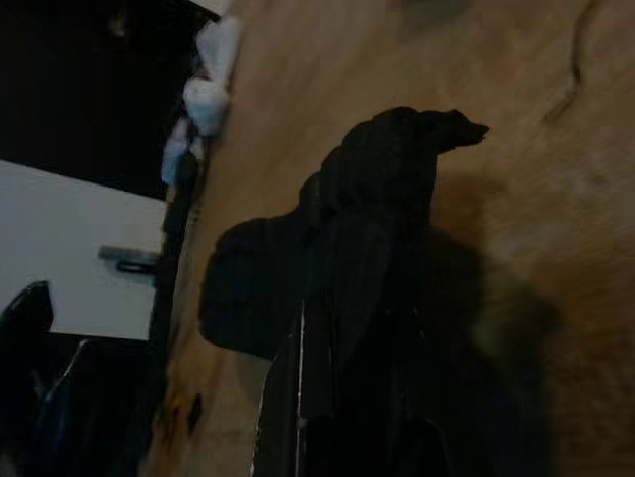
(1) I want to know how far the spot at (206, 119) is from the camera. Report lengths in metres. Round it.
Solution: 0.45 m
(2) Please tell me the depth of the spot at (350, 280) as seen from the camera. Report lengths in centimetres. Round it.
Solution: 8 cm
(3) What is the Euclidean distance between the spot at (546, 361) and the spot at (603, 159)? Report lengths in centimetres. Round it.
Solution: 5 cm
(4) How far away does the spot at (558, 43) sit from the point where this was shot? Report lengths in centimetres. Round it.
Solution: 12 cm
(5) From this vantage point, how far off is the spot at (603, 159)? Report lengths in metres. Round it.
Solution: 0.10 m
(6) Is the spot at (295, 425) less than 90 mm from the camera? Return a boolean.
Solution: true
